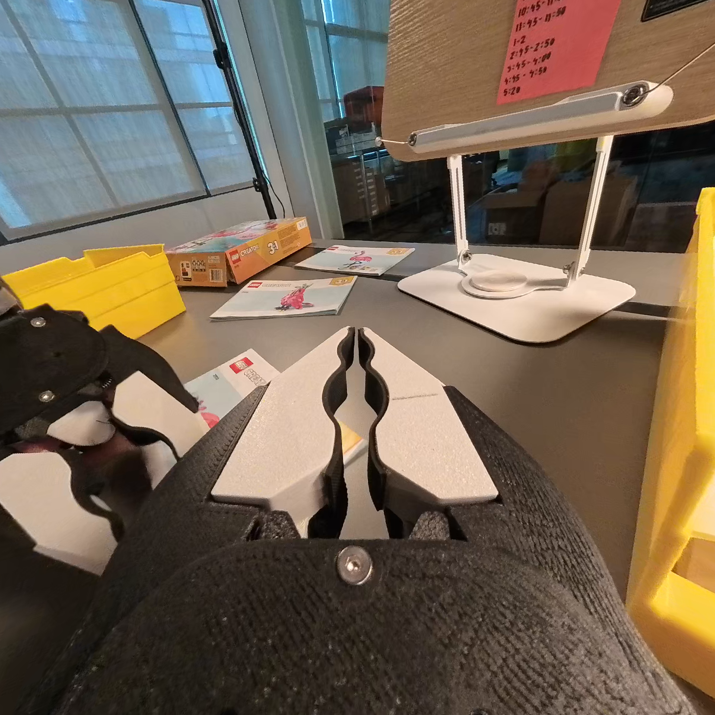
**Question:** Work out how much farther point column 708, row 158 lies from the camera than point column 673, row 269 does.
A. 2.46 m B. 1.39 m
**Answer:** A. 2.46 m

**Question:** What depth would a depth sensor at the camera report for point column 181, row 72?
A. 4.89 m B. 2.57 m
**Answer:** B. 2.57 m

**Question:** How far would I have to move to get from point column 708, row 158 to point column 666, row 300 in a straight line?
A. 7.04 m B. 11.57 m C. 2.61 m D. 4.28 m
**Answer:** D. 4.28 m

